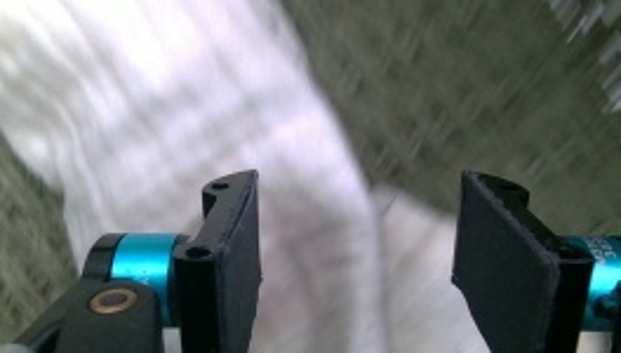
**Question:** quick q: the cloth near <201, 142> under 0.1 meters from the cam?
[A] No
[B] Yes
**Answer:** A

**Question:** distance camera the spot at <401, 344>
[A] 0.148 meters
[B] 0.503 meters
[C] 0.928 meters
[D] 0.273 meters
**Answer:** A

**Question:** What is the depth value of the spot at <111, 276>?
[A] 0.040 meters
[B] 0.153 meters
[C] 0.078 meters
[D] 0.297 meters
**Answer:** C

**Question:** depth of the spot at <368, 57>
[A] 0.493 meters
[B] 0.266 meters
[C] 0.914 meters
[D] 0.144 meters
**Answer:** D

